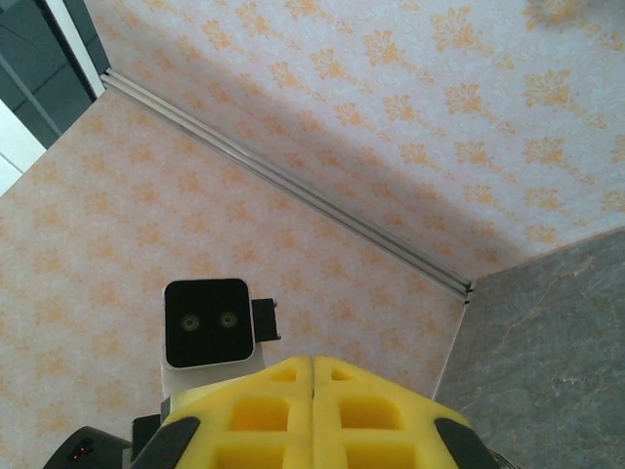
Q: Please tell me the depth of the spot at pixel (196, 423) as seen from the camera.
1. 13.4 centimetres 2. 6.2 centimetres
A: 2
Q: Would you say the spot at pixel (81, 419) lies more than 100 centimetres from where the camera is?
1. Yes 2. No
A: 2
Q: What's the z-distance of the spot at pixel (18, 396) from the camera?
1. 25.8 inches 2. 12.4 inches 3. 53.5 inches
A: 1
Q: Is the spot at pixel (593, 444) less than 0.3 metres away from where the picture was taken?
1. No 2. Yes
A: 1
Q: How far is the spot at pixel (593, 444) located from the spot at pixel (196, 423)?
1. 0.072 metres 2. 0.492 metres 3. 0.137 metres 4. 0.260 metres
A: 2
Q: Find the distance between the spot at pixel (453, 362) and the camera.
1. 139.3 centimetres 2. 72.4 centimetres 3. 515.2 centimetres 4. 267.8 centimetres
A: 2
